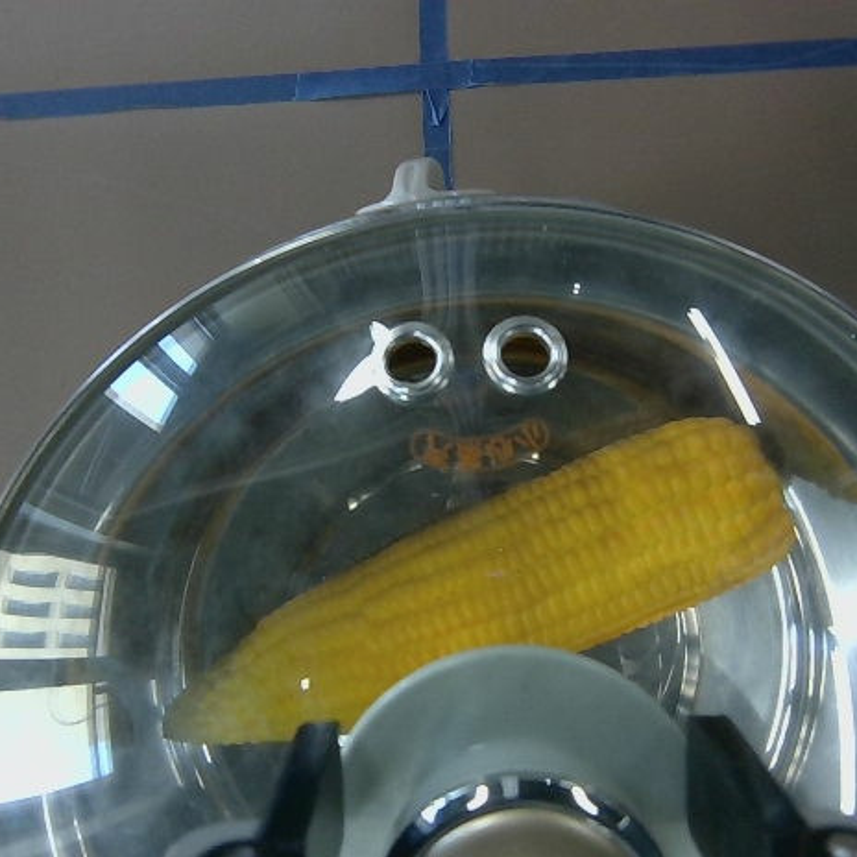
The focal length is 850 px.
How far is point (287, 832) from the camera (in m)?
0.116
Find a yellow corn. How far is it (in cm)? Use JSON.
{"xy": [671, 516], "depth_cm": 21.7}
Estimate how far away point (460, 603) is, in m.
0.220
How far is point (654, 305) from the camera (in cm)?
19.1
